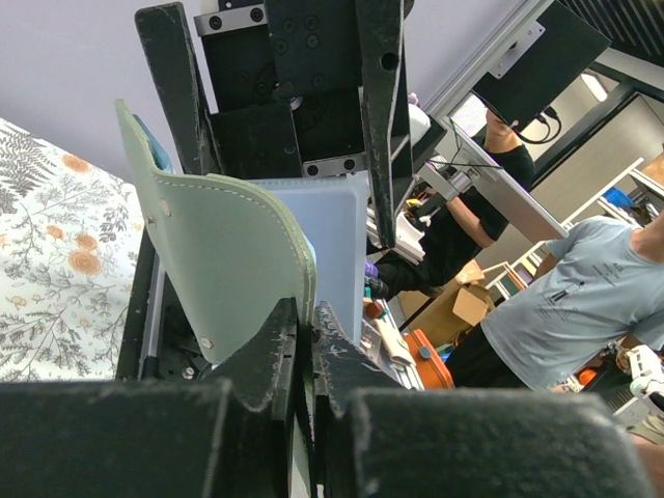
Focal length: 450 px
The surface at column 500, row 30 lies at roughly 0.74 m from the camera.
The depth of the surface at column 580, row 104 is 4.47 m.
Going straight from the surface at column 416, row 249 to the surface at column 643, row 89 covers 4.13 m.
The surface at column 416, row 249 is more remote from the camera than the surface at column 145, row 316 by 0.98 m.
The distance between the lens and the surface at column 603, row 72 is 4.68 m.
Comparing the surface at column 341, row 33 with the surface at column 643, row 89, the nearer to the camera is the surface at column 341, row 33.
